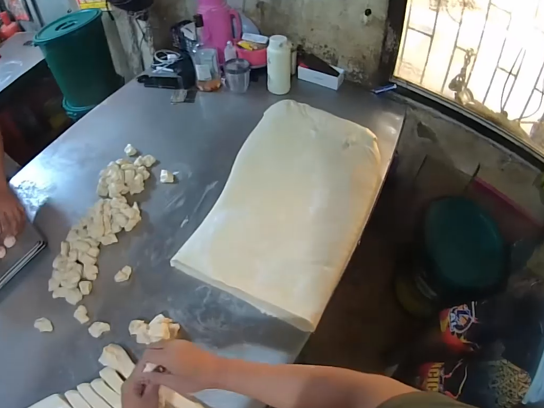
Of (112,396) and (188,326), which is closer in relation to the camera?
(112,396)

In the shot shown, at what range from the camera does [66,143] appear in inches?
43.31

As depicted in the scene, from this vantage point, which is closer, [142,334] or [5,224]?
[142,334]

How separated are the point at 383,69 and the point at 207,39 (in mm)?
749

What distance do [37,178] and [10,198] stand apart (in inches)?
9.45

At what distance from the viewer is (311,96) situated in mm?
1322

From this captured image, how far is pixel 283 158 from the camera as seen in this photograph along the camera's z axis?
0.988 meters

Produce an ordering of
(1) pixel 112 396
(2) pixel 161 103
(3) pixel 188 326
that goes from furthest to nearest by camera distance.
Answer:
(2) pixel 161 103
(3) pixel 188 326
(1) pixel 112 396

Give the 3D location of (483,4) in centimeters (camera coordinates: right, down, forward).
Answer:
(89.8, -76.0, 90.2)

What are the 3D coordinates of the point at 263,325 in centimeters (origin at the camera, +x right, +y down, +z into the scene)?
(-1.1, 28.3, 72.4)

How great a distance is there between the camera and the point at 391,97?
4.259 feet

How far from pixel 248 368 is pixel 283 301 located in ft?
1.074

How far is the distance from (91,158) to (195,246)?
0.562 metres

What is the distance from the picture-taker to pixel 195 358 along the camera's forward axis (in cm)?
42.9

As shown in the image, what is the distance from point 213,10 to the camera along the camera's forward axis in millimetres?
1140

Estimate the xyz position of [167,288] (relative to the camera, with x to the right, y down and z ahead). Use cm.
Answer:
(-25.4, 21.2, 76.1)

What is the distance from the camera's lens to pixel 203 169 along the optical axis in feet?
3.332

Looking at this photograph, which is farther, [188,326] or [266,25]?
[266,25]

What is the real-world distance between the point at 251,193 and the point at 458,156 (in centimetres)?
107.7

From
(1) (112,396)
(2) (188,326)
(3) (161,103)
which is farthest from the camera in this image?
(3) (161,103)

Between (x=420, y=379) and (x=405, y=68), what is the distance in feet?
3.917

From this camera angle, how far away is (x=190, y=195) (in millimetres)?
955

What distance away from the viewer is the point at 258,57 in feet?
4.170
